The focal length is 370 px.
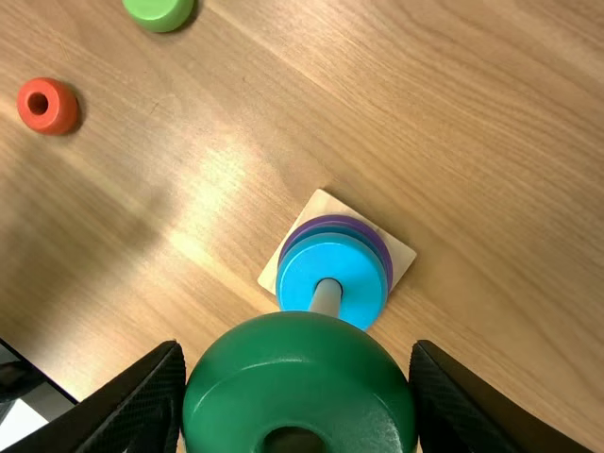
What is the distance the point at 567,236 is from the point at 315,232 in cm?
18.3

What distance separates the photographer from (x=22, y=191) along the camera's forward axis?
0.31 metres

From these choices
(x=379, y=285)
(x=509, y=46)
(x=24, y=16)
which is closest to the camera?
(x=379, y=285)

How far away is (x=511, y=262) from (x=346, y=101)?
16.8cm

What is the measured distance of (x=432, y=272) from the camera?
27.2 centimetres

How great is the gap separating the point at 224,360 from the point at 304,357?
0.060 feet

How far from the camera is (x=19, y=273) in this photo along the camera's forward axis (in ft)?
1.05

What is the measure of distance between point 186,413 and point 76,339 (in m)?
0.30

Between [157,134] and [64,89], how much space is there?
7.9cm

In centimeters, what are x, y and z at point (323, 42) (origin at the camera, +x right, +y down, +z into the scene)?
(2.0, -13.5, 26.5)

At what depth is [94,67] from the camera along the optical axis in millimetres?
291

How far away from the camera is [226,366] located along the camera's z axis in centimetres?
8.0

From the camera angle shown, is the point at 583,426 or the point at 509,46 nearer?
the point at 509,46

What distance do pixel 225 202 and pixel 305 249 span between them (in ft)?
0.36

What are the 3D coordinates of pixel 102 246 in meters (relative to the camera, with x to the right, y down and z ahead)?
(-0.163, 0.016, 0.307)

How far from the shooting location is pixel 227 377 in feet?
0.26

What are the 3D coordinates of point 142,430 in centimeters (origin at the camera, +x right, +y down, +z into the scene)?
(-3.1, 4.2, 7.4)

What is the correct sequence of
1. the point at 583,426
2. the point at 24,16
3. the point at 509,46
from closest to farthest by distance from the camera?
the point at 509,46, the point at 583,426, the point at 24,16

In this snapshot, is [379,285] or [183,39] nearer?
[379,285]

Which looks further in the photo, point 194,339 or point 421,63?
point 194,339

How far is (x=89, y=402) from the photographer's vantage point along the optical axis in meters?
0.06

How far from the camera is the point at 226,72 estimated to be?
0.28 metres

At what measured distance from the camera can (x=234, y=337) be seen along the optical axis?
0.282 feet
